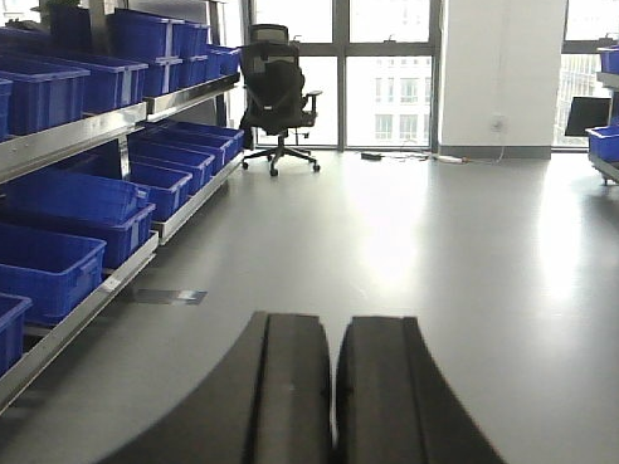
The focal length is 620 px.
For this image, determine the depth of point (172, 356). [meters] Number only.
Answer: 1.99
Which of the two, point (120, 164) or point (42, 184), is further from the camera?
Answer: point (120, 164)
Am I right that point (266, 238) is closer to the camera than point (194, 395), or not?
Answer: No.
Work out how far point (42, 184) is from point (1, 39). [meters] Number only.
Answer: 0.84
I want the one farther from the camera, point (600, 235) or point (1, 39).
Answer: point (600, 235)
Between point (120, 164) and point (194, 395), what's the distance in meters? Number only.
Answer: 2.48
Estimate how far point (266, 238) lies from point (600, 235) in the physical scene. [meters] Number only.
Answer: 1.64
